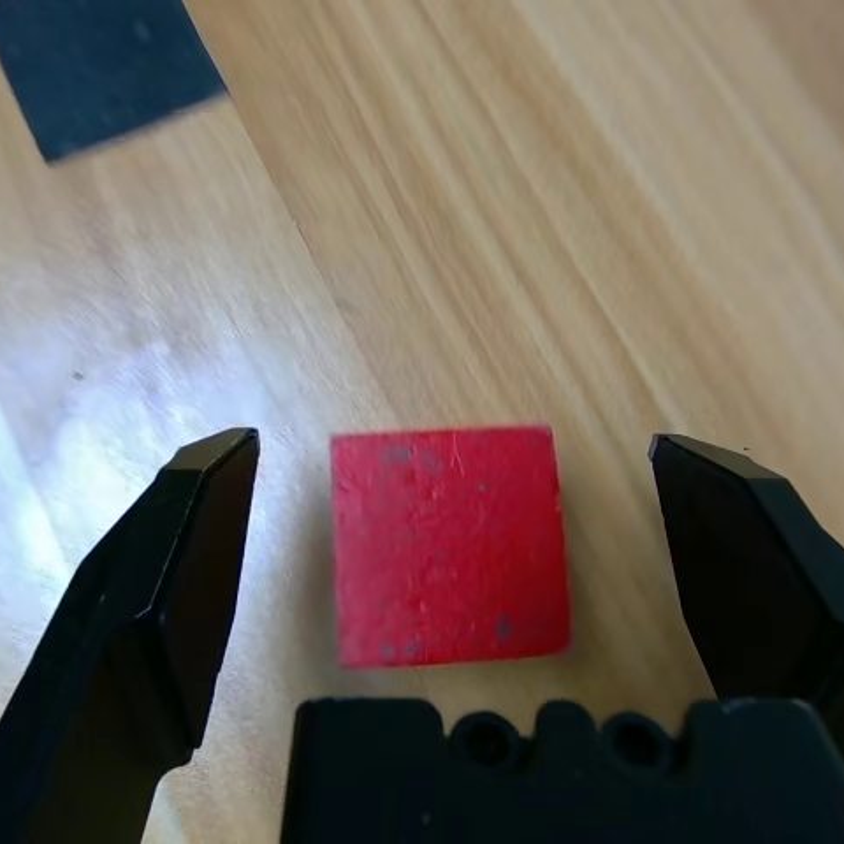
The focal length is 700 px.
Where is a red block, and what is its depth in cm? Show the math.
Pixel: (451, 554)
Opposite edges: (445, 432), (455, 660)
Size in the image = sqrt((455 - 445)^2 + (660 - 432)^2) = 228 px
Actual size: about 4.0 cm
Distance from the camera = focal length * actual size / size in the image = 700 * 4.0 / 228 = 12.3 cm
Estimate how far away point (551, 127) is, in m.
0.182
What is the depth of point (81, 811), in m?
0.067
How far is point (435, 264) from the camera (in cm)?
17.3
